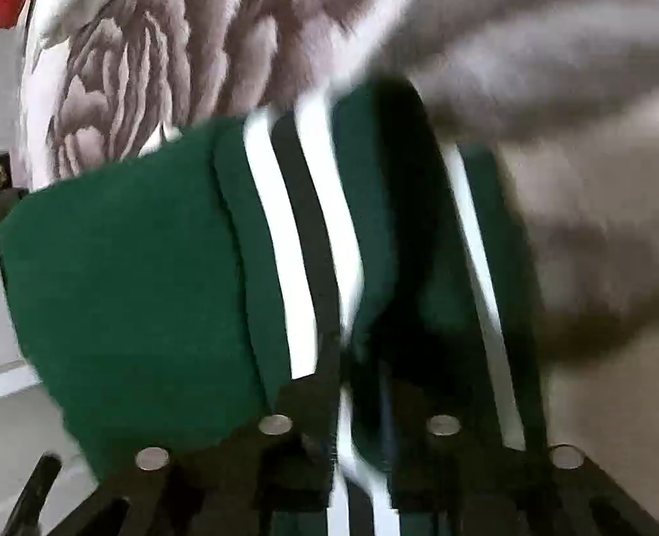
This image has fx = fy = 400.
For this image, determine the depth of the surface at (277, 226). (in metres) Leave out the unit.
0.130
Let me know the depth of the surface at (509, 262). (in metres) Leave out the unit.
0.102
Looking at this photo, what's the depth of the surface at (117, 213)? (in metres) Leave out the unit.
0.169
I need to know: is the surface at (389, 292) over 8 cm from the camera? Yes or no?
yes
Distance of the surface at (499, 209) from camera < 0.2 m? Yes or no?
yes
